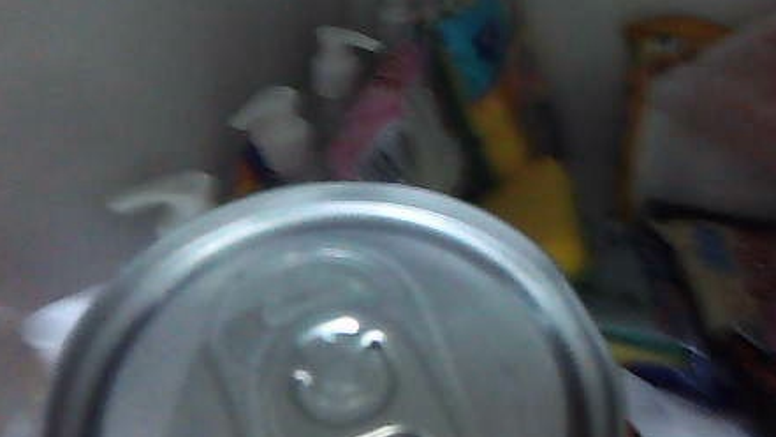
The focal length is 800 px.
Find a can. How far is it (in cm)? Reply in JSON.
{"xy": [335, 356], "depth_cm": 8.4}
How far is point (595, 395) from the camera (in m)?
0.086
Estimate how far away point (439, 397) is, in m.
0.083
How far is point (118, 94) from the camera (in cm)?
37.0
